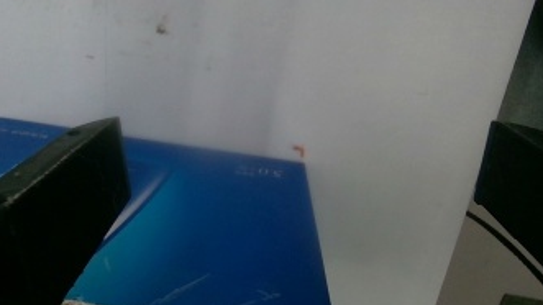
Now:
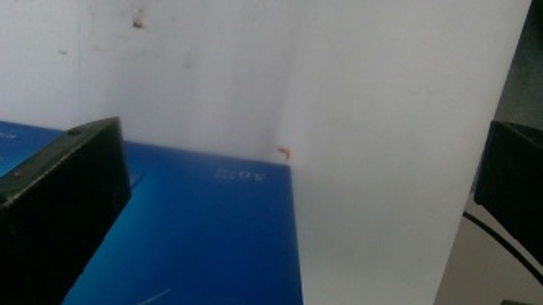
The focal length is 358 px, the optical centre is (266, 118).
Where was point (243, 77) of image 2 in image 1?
[260, 80]
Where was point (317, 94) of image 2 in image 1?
[330, 95]
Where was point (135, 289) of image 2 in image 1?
[177, 274]
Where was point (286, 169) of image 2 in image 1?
[301, 166]
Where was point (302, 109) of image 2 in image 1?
[316, 109]
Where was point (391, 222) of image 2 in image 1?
[399, 215]
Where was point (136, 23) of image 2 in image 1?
[160, 29]
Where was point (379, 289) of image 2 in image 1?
[387, 279]
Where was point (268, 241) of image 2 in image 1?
[290, 232]
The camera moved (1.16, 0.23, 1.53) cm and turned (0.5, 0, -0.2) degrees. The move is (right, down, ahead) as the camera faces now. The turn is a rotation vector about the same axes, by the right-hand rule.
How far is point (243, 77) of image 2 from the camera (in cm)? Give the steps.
Match in image 1: (260, 80)
Lens distortion: small
With the camera's turn undone = (260, 80) rotated by (-0.5, 0, 0.2) degrees = (260, 83)
Shift in x = 260 - 243 = 17 px
Pixels from centre = 260 - 266 = -6 px
Depth = (focal length * move right - pixels from centre * move ahead) / shift = (358 * 1.16 - (-6) * 1.53) / 17 = (415.28 - (-9.18)) / 17 = 424.46 / 17 = 25.0 cm
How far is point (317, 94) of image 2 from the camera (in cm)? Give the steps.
Match in image 1: (330, 95)
Lens distortion: small
With the camera's turn undone = (330, 95) rotated by (-0.5, 0, 0.2) degrees = (330, 98)
Shift in x = 330 - 317 = 13 px
Pixels from centre = 330 - 266 = 64 px
Depth = (focal length * move right - pixels from centre * move ahead) / shift = (358 * 1.16 - 64 * 1.53) / 13 = (415.28 - 97.92) / 13 = 317.36 / 13 = 24.4 cm
